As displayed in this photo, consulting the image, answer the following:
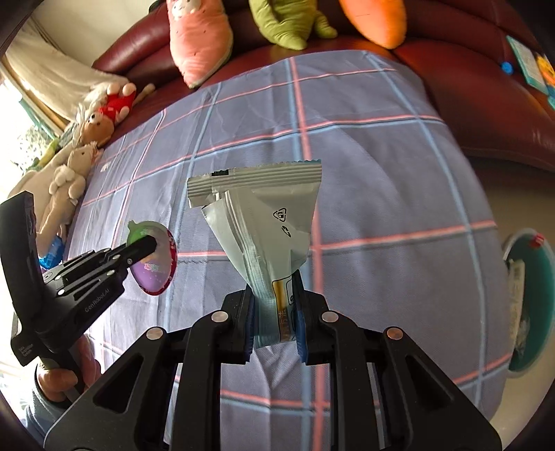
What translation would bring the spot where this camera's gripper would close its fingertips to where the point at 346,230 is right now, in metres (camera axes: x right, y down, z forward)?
(0.066, -0.030, 0.063)

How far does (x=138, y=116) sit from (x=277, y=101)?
711mm

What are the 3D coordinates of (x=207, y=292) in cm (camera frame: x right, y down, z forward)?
(-7.1, 7.3, 21.0)

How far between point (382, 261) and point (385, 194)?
68mm

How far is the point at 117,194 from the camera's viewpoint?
1.199ft

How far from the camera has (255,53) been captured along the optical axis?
0.587m

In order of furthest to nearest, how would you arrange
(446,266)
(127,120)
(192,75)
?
(127,120) → (192,75) → (446,266)

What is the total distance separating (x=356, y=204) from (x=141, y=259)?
0.214 meters

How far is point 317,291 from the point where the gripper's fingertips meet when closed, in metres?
0.065

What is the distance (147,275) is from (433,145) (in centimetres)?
34.8

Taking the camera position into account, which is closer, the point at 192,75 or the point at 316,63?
the point at 316,63

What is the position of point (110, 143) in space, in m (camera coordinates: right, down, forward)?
(-0.661, -0.325, 0.627)

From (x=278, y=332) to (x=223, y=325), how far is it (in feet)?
0.113

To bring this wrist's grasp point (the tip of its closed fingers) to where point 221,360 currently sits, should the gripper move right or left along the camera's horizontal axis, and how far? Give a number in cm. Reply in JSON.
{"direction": "left", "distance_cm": 2.0}

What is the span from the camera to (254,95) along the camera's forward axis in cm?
34.1

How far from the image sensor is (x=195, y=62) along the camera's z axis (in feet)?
1.892

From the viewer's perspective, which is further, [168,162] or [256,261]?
[168,162]

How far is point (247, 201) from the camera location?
9.2cm

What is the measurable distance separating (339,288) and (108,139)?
99.1 centimetres

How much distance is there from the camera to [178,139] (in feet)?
1.172

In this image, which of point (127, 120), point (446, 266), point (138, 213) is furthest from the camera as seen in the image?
point (127, 120)

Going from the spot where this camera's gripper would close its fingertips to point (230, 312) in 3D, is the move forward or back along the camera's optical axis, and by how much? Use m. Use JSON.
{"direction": "back", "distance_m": 0.048}

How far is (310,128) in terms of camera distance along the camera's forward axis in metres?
0.260

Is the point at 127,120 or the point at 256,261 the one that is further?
the point at 127,120

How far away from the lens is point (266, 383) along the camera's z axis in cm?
15.4

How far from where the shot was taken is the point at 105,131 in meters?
0.625

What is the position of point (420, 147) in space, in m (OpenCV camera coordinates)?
(0.173, -0.091, 0.198)
